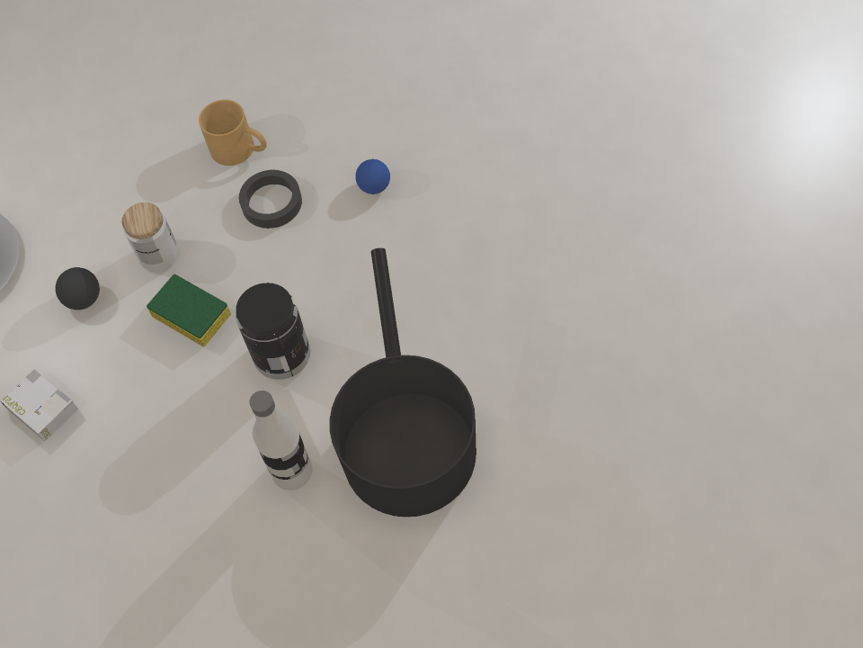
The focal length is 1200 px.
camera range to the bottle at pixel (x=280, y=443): 1.6 meters.
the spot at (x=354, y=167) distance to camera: 2.0 meters.
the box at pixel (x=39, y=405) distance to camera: 1.8 meters.
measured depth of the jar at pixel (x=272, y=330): 1.7 meters.
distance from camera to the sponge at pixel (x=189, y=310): 1.8 meters.
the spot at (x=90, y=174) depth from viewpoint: 2.0 meters.
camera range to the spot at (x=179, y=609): 1.6 meters.
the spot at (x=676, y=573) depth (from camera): 1.6 meters.
